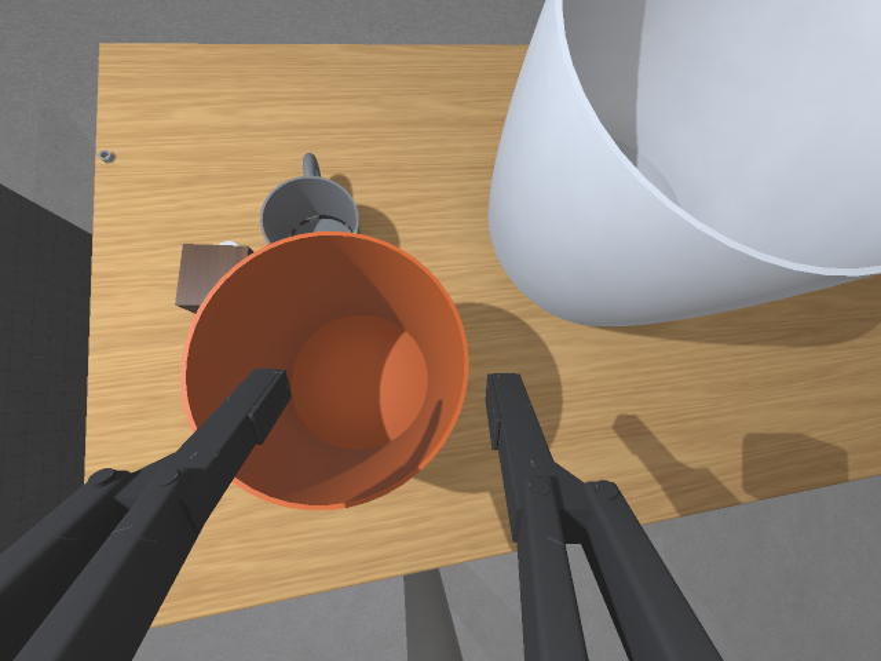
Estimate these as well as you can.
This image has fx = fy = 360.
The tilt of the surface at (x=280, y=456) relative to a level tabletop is 88 degrees.
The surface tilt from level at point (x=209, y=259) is 0 degrees.
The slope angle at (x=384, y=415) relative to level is 0 degrees.
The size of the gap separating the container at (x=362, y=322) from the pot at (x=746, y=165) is 0.091 metres.
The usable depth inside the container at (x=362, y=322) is 0.153 metres.
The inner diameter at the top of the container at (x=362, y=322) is 0.128 metres.
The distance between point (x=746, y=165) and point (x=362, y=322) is 0.381 metres.
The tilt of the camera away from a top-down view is 13 degrees.
